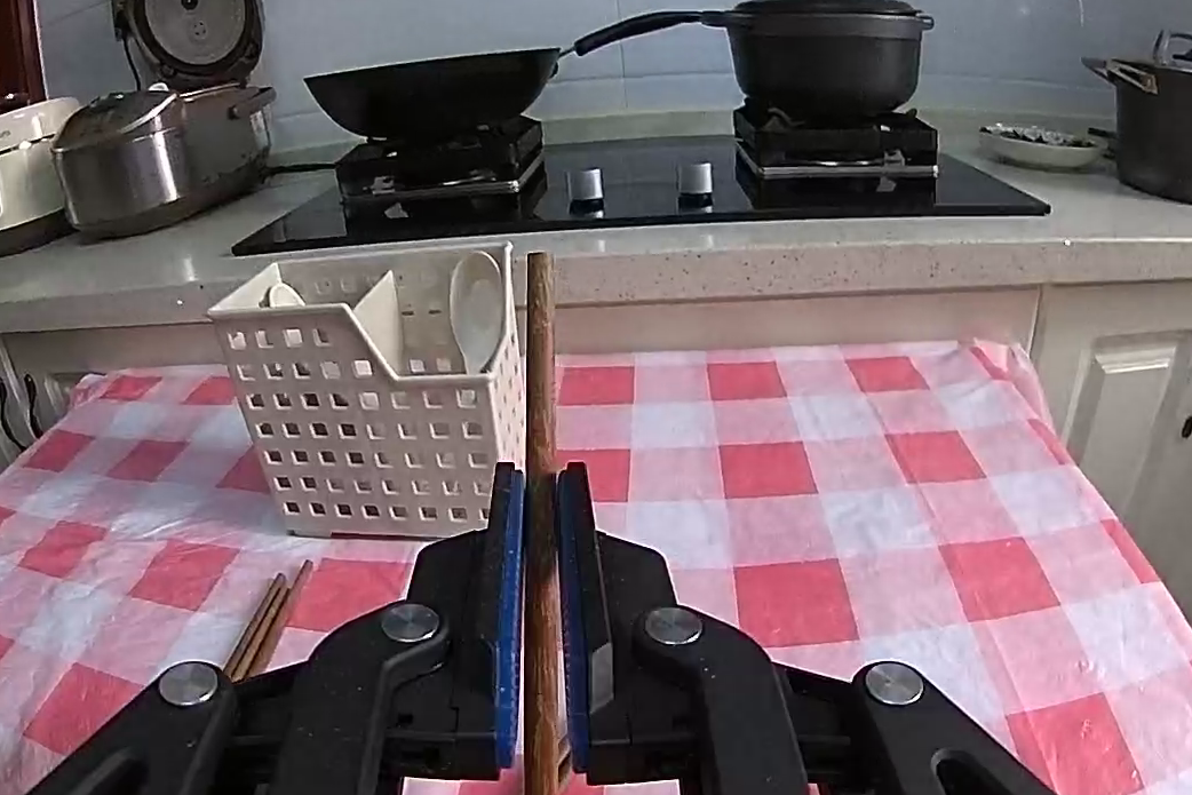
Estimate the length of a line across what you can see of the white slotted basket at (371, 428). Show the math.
Actual span ≈ 16.3 cm
Edge pixels: (359, 257), (382, 534)
Span in pixels = √((382 - 359)² + (534 - 257)²) = 278 px
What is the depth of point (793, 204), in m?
0.62
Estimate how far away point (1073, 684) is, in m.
0.22
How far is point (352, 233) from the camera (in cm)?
66.1
